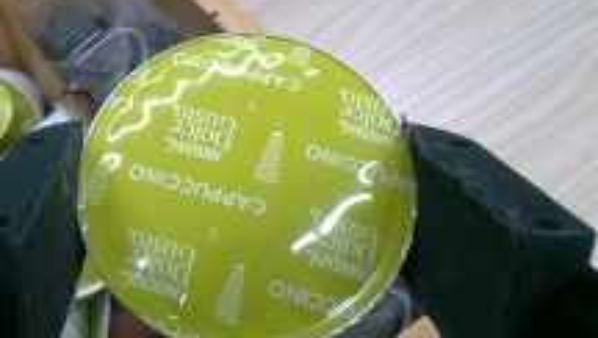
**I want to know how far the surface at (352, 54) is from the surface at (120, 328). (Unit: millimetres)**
Around 211 mm, point to point.

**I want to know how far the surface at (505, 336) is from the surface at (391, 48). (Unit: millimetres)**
Around 278 mm, point to point.

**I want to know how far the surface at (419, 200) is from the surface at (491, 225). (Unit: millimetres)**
Around 16 mm, point to point.

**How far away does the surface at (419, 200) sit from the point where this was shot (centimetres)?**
The surface at (419, 200) sits about 9.3 cm away.

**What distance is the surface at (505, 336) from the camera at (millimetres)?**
I'd say 77 mm.

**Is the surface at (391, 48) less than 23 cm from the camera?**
nope

